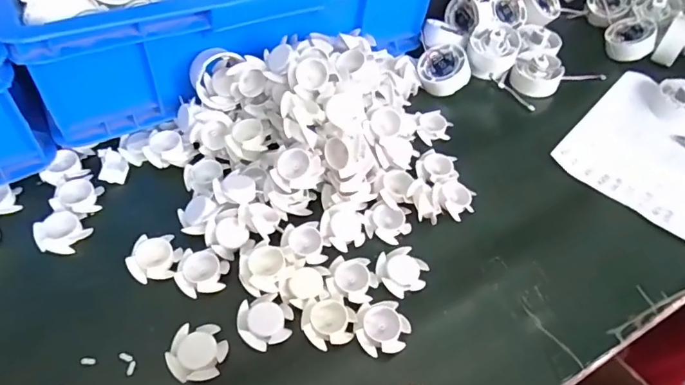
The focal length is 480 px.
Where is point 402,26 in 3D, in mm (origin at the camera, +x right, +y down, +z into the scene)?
(68, -191, 553)

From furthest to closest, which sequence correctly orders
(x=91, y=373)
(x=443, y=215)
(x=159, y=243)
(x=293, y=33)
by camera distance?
(x=293, y=33)
(x=443, y=215)
(x=159, y=243)
(x=91, y=373)

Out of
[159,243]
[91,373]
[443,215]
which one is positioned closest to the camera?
[91,373]

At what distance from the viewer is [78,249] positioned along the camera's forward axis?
39.8 cm

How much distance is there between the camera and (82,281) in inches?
15.03

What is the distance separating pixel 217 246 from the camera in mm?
392

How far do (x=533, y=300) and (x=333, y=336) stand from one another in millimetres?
168

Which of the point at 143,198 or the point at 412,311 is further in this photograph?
the point at 143,198

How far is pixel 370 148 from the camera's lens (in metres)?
0.434

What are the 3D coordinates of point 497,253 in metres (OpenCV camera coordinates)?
(0.134, 0.053, 0.417)

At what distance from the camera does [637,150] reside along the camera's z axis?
0.536m

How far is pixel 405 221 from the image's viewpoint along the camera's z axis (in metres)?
0.422

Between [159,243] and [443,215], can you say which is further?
[443,215]

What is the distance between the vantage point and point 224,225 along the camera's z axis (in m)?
0.396

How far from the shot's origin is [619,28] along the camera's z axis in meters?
0.591

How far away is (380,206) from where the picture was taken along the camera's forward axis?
430mm

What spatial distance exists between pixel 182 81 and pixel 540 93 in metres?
0.381

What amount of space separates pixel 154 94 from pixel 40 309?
20.6 centimetres

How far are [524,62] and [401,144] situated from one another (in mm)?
210

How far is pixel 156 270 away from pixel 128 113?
0.512 feet

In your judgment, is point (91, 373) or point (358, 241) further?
point (358, 241)

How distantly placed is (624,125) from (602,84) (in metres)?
0.055

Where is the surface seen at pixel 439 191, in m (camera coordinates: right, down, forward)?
(0.087, -0.001, 0.434)
